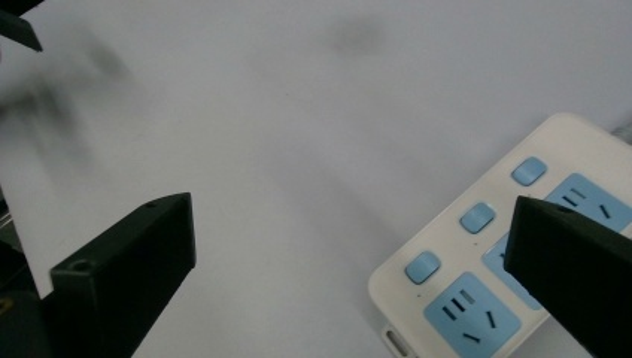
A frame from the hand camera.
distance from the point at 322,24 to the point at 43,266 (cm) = 32.6
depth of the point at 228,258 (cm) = 23.4
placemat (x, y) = No placemat in this image.
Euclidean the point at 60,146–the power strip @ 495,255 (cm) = 39.2
